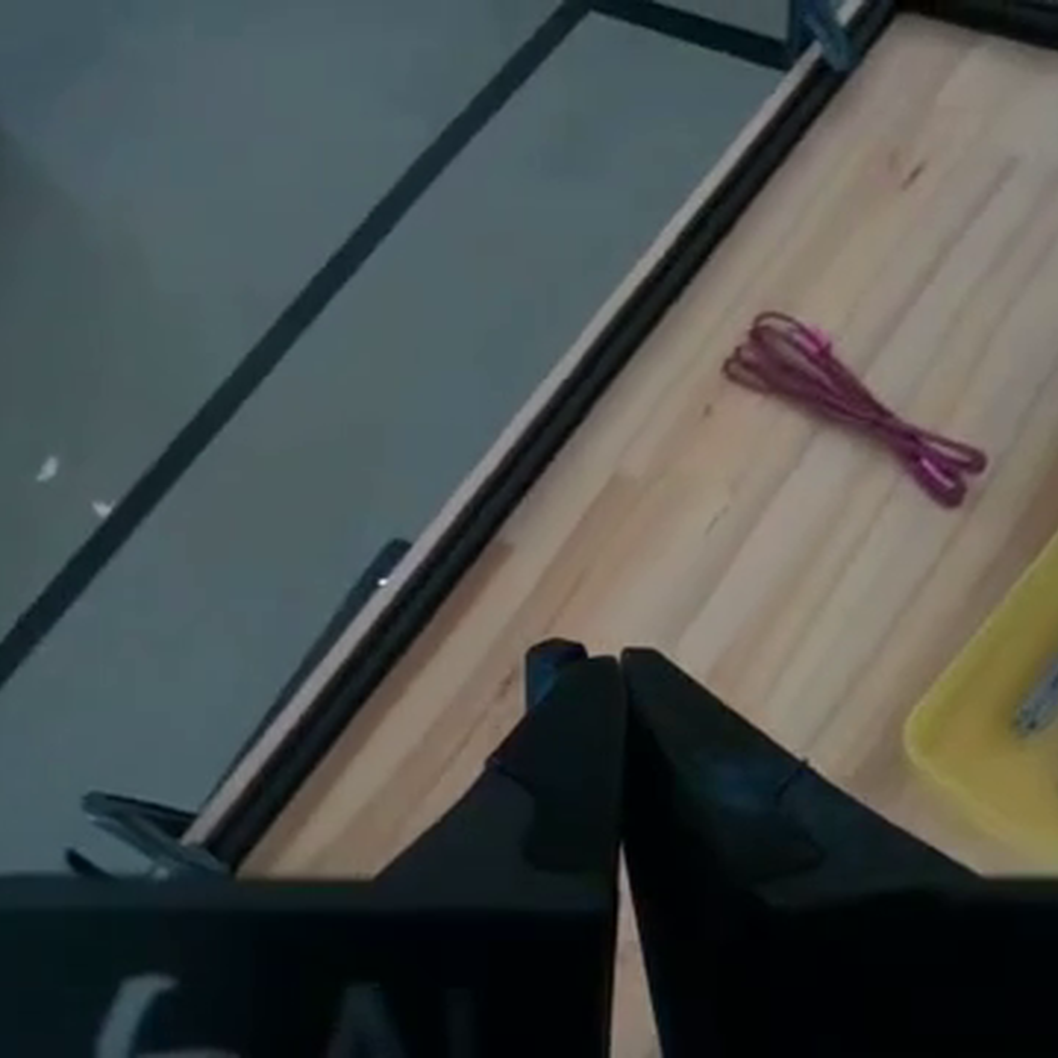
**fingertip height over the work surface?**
413 millimeters.

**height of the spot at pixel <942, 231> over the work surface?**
0 millimeters.

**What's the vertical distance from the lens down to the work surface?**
521 millimeters.

